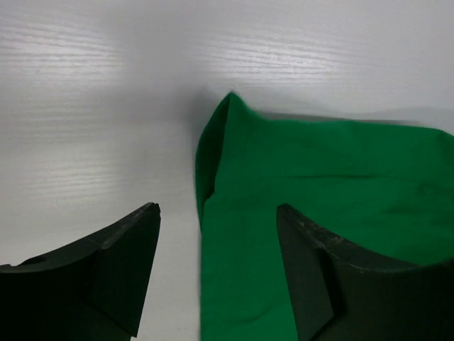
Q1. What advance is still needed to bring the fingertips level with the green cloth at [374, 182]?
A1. The gripper's remaining advance to be level with the green cloth at [374, 182] is 7.9 cm.

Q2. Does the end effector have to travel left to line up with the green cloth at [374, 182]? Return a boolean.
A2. false

